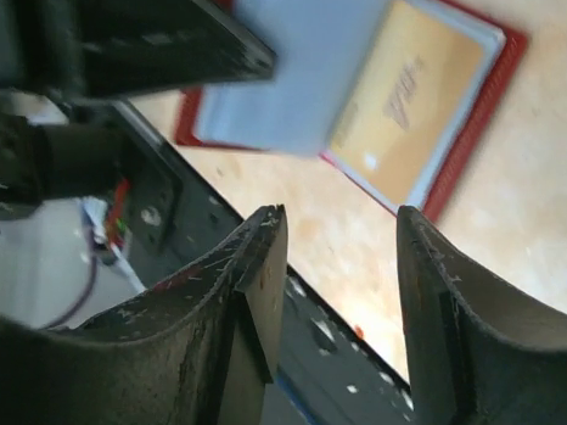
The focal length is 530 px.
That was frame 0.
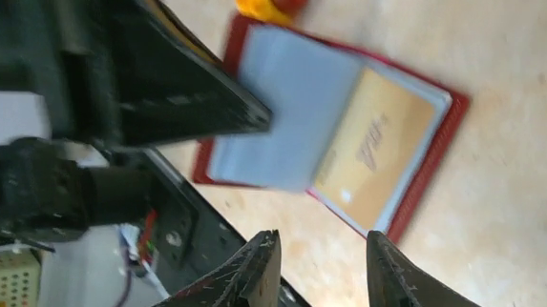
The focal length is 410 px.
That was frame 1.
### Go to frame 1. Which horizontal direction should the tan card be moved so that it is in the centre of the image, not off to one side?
Left.

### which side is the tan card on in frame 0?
Right.

